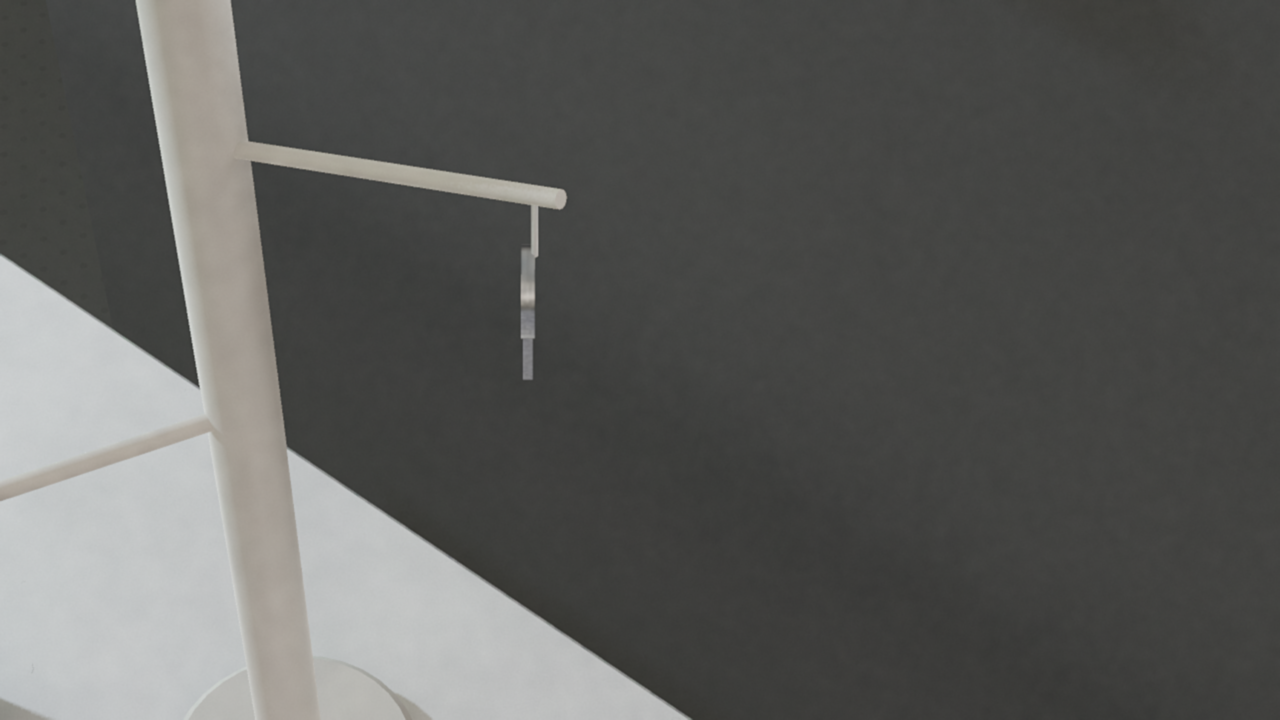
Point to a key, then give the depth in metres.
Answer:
(527, 308), 0.725 metres

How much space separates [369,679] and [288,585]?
15.8cm

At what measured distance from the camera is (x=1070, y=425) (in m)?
1.01

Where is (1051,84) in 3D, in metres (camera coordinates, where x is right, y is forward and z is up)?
(0.141, 0.896, 0.095)

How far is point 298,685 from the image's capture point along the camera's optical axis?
1.01 m

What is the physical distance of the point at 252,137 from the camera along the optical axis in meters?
1.27

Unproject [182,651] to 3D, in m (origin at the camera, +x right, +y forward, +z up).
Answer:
(-0.197, 1.122, -0.125)

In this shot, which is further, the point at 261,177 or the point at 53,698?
the point at 261,177

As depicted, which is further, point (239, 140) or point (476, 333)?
point (476, 333)

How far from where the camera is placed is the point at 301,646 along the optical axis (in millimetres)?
989

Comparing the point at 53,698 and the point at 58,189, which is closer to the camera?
the point at 53,698

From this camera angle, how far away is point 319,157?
74.8cm

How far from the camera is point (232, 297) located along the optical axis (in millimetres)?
813

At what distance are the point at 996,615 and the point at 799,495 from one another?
0.10 metres

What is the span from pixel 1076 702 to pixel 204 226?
0.52m

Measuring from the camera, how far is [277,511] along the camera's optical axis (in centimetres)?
91.3

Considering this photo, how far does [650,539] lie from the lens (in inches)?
50.68

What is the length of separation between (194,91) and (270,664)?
31.6 centimetres
